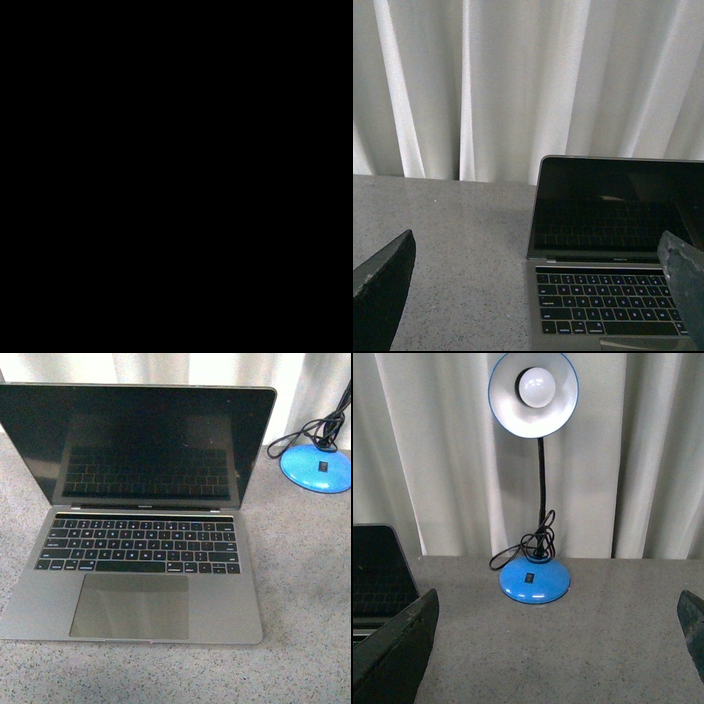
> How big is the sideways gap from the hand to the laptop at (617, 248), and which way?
6.1 inches to the right
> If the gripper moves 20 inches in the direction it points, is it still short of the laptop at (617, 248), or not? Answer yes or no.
no
